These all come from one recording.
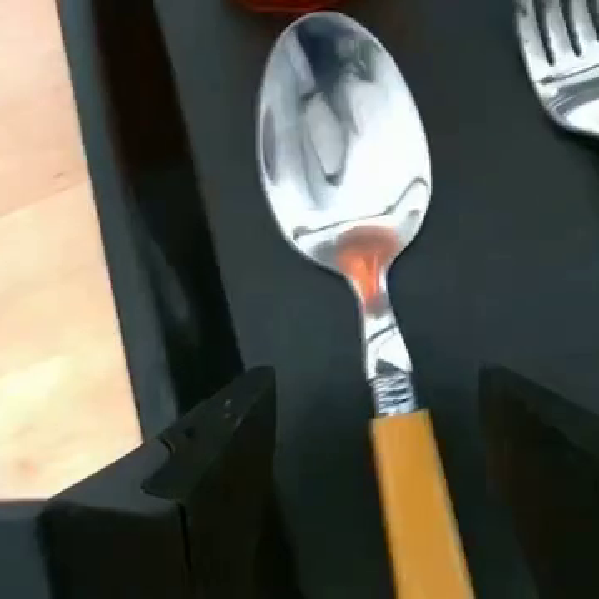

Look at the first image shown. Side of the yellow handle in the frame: right.
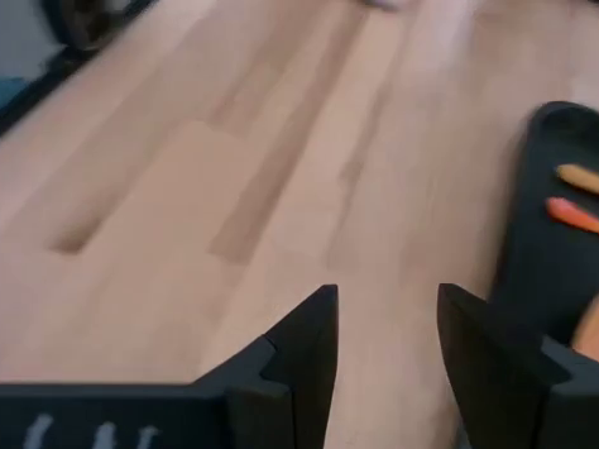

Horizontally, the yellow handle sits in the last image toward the right.
